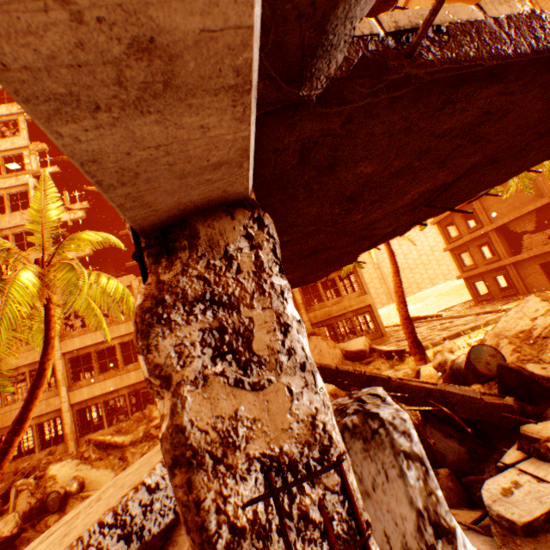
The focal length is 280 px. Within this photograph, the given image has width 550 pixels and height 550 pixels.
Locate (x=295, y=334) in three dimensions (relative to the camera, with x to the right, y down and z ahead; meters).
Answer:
(0.07, 0.21, 0.96)

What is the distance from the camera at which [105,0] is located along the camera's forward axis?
15.4 inches

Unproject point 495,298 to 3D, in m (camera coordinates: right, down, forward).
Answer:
(20.01, 2.15, 24.97)

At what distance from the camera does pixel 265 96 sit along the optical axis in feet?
3.20

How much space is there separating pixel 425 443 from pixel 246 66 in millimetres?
5497

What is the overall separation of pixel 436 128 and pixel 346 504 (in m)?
1.87

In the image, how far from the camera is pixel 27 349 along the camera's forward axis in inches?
647

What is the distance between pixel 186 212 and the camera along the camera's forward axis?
1.00 meters

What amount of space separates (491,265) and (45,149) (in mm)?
36691

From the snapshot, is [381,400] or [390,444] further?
[381,400]

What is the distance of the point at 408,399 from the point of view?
13.6ft

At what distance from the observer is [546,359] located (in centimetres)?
449

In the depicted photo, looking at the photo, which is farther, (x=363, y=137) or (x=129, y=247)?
(x=129, y=247)

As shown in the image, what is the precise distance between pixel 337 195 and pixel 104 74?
5.69 feet

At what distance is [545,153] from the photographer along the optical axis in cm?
264

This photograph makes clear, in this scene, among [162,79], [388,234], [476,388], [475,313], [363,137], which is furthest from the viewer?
[475,313]

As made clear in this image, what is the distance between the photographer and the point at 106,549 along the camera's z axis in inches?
99.7

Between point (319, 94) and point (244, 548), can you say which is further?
point (319, 94)

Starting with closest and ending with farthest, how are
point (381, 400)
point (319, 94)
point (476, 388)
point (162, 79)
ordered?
point (162, 79) → point (319, 94) → point (381, 400) → point (476, 388)

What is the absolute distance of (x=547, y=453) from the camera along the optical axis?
2541 millimetres

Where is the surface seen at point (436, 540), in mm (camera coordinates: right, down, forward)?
(792, 1301, 1345)

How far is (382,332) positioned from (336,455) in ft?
64.7

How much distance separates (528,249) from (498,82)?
27.0 metres
